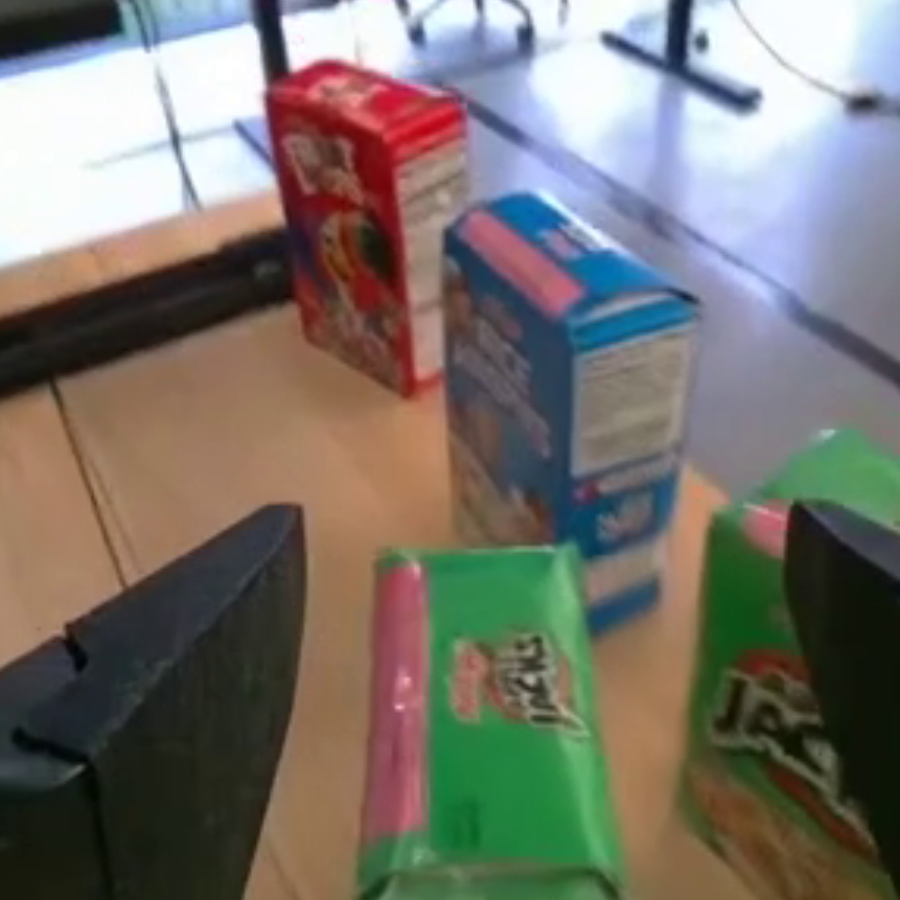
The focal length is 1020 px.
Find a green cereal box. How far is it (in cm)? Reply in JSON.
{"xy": [487, 823], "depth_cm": 15.0}
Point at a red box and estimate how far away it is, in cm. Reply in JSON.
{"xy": [368, 133], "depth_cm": 36.8}
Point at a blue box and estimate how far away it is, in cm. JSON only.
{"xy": [572, 330], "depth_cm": 25.5}
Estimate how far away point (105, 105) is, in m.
3.331
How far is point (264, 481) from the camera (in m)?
0.395
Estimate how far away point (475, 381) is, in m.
0.313
